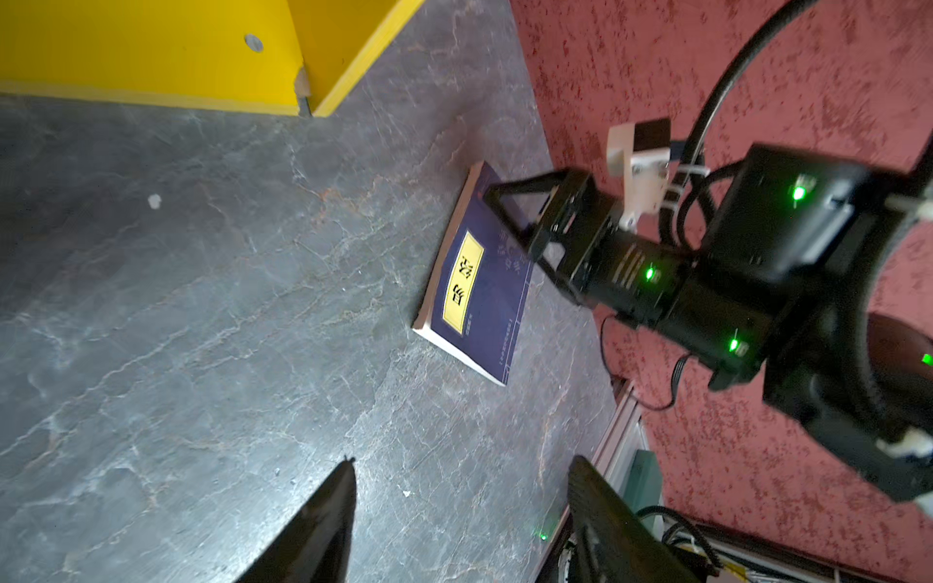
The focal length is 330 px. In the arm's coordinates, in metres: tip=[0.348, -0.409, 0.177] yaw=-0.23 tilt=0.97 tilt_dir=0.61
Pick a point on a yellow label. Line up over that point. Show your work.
Yellow label: at (464, 270)
Spot straight below the gripper: (279, 414)
Gap right in the picture ~ 0.147 m
Gap up in the picture ~ 0.110 m
Picture right, in the arm's axes = (cos(yaw), sin(yaw)) = (cos(-0.23), sin(-0.23)) = (0.974, -0.228)
Picture up, in the arm's axes = (-sin(yaw), cos(yaw)) = (0.228, 0.974)
Move = gap right * picture right + gap up * picture up = 0.147 * (0.974, -0.228) + 0.110 * (0.228, 0.974) = (0.168, 0.074) m
New position = tip + move = (0.348, -0.409) + (0.168, 0.074) = (0.516, -0.335) m
Distance to move = sqrt(0.168**2 + 0.074**2) = 0.184 m
Lined up already (within 0.02 m)? 0.184 >= 0.02, so no
